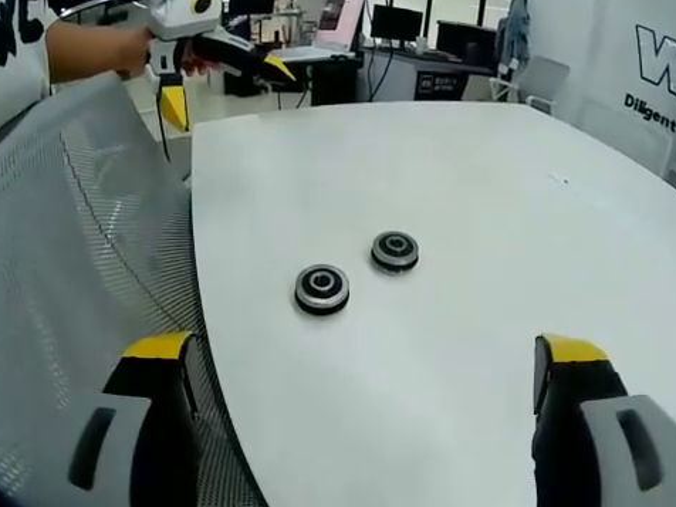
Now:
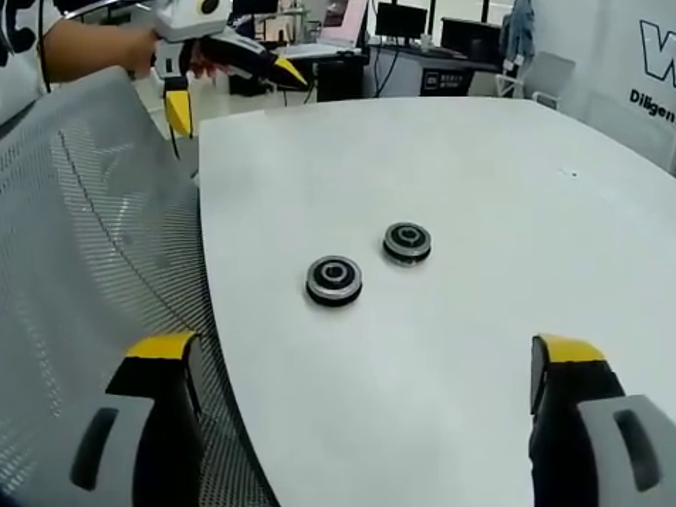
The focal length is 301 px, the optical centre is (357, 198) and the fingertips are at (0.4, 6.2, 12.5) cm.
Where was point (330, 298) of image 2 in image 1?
[318, 307]
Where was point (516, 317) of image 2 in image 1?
[507, 324]
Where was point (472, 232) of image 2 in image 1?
[461, 239]
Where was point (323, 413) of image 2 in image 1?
[311, 418]
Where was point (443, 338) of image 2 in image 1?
[431, 346]
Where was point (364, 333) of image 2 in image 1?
[353, 340]
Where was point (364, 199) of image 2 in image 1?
[353, 206]
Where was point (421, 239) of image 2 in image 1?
[408, 248]
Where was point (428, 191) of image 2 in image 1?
[418, 197]
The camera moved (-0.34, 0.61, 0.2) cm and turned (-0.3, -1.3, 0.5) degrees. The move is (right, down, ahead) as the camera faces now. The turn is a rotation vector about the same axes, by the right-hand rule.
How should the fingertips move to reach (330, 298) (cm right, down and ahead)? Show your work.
In image 1: (318, 307)
Lens distortion: small
With the camera's turn undone = (318, 307) rotated by (0.3, 1.3, -0.5) degrees = (326, 305)
Parallax in y = 305 - 298 = 7 px, too small to triangulate
Depth ≈ 20.8 cm
Right of the camera ≈ -1.9 cm
Down from the camera ≈ 7.2 cm
From the fingertips = (right, down, depth) - fingertips = (-1.9, 7.2, 20.8) - (0.4, 6.2, 12.5) = (-2.3, 1.0, 8.3) cm
Between the fingers? no
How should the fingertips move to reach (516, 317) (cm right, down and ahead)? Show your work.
In image 1: (507, 324)
Lens distortion: too large to triangulate
Depth ≈ 20.7 cm
Right of the camera ≈ 12.9 cm
Down from the camera ≈ 9.7 cm
From the fingertips = (right, down, depth) - fingertips = (12.9, 9.7, 20.7) - (0.4, 6.2, 12.5) = (12.5, 3.5, 8.2) cm
Between the fingers? no
